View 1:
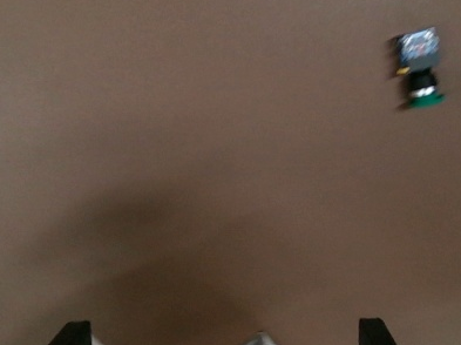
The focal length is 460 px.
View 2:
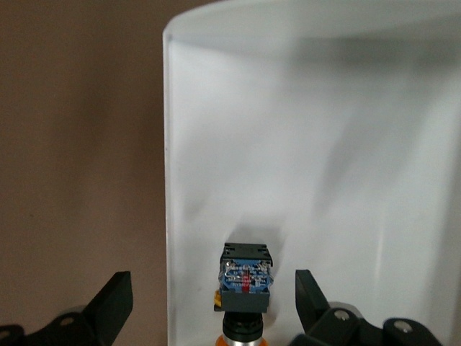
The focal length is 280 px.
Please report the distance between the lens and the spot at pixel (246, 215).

about 8.7 in

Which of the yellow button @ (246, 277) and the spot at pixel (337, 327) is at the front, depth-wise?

the spot at pixel (337, 327)

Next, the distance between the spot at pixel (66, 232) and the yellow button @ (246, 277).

about 6.1 in

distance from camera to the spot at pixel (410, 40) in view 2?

about 7.8 in

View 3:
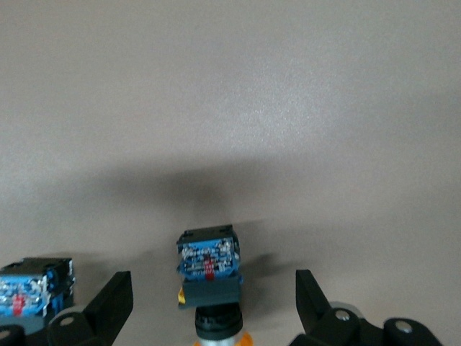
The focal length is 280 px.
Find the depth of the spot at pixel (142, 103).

about 7.0 in

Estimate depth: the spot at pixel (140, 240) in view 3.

about 7.3 in

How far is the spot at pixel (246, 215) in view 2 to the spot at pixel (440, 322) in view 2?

about 7.5 in

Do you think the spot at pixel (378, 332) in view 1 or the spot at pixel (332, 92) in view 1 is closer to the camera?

the spot at pixel (378, 332) in view 1

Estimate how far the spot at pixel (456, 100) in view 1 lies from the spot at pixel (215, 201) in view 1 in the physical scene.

about 11.6 in

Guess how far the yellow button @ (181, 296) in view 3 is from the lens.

about 6.6 in

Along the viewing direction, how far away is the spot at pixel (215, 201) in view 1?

about 20.9 in

